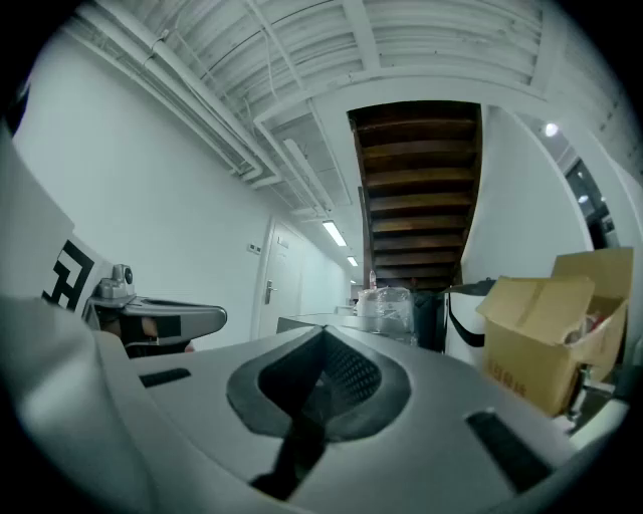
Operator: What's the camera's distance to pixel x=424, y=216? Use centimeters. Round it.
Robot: 155cm
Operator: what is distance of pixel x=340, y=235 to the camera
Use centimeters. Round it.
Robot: 307cm
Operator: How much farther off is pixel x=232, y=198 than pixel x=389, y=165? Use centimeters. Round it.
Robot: 22cm
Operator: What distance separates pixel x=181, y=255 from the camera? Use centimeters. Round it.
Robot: 103cm
